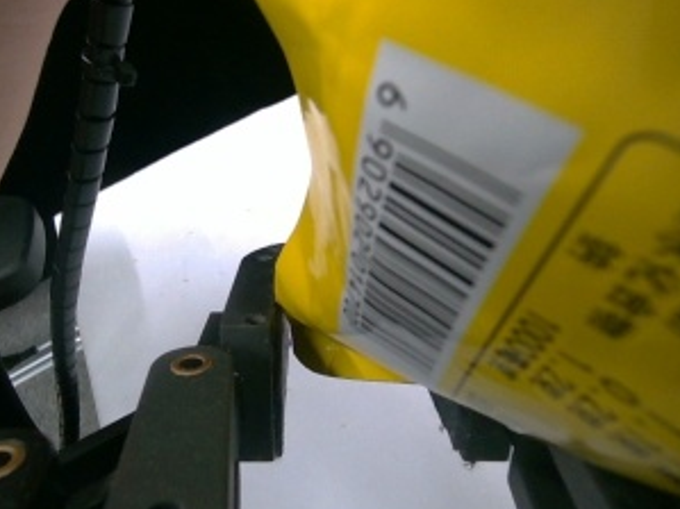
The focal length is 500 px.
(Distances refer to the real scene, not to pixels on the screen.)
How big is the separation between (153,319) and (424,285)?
246 millimetres

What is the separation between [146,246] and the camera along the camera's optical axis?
0.312 metres

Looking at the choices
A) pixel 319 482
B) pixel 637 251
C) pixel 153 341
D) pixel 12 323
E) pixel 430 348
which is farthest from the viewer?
pixel 12 323

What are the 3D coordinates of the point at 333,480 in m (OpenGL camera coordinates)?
(-0.003, -0.090, -0.196)

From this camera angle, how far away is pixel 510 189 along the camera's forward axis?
0.043 m

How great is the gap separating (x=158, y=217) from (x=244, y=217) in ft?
0.216

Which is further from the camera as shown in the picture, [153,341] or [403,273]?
[153,341]

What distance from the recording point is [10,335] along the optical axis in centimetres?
114.0

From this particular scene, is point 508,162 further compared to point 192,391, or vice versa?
point 192,391

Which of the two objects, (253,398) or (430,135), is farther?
(253,398)

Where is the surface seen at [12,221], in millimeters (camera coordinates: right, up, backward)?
(-170, 17, -246)

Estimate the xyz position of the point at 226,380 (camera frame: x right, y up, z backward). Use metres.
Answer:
(-0.016, -0.018, -0.070)

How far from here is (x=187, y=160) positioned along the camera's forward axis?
14.36 inches

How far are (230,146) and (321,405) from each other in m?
0.220

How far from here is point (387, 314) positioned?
0.210 feet

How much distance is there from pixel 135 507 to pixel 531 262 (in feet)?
0.153

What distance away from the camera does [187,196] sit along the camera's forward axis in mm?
336

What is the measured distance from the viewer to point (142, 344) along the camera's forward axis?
261 millimetres

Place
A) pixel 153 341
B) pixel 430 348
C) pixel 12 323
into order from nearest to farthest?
1. pixel 430 348
2. pixel 153 341
3. pixel 12 323

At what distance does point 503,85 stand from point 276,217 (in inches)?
10.59

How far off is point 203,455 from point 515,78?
5.0 centimetres

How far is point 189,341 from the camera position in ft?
0.836

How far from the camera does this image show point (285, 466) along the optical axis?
203mm
